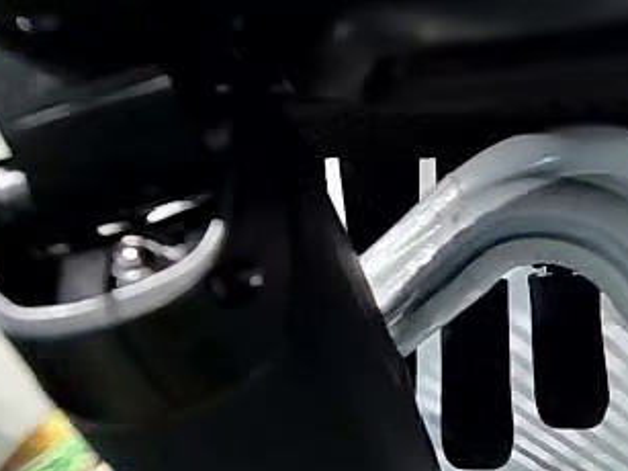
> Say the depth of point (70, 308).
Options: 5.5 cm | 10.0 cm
5.5 cm
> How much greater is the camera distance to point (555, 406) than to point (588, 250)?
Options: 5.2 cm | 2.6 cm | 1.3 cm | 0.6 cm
5.2 cm
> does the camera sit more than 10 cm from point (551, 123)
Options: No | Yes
No
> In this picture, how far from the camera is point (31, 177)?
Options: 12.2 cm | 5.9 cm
5.9 cm
